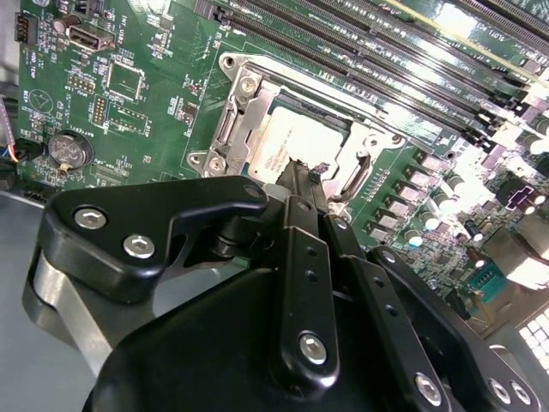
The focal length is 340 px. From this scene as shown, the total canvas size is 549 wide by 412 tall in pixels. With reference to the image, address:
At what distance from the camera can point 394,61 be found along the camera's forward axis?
0.157m

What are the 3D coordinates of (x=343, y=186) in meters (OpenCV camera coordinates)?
(0.039, -0.010, 0.188)

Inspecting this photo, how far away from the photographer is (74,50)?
0.532 feet

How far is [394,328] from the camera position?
0.253 ft

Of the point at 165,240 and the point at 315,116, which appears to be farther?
the point at 315,116

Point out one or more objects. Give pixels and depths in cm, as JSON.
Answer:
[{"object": "motherboard", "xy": [147, 112], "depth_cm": 17.7}]

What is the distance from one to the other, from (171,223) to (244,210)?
0.027m

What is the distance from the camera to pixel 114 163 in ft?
0.636

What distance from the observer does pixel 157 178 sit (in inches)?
7.79

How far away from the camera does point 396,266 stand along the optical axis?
0.374 ft

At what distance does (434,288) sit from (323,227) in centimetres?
15.3

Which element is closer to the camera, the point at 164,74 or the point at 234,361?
the point at 234,361

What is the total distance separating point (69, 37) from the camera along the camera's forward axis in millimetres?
147

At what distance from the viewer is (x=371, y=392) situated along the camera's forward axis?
68 mm

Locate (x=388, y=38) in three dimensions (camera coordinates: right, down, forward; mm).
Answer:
(52, -75, 151)

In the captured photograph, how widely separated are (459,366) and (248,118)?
0.133m

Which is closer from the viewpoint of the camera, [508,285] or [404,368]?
[404,368]

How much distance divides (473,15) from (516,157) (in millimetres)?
80
